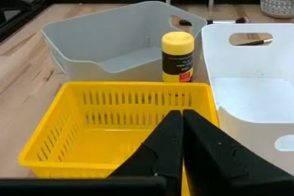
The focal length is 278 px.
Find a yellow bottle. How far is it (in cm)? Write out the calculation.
Position in the image: (177, 56)
Edges: (177, 31), (177, 81)
Span in the image = 81 - 31 = 50 px
Physical span ≈ 5.3 cm
Distance from the camera = focal length · physical span / span in the image = 278 · 5.3 / 50 = 29.5 cm
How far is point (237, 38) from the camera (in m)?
0.375
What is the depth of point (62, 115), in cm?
27.0
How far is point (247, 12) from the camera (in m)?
0.643
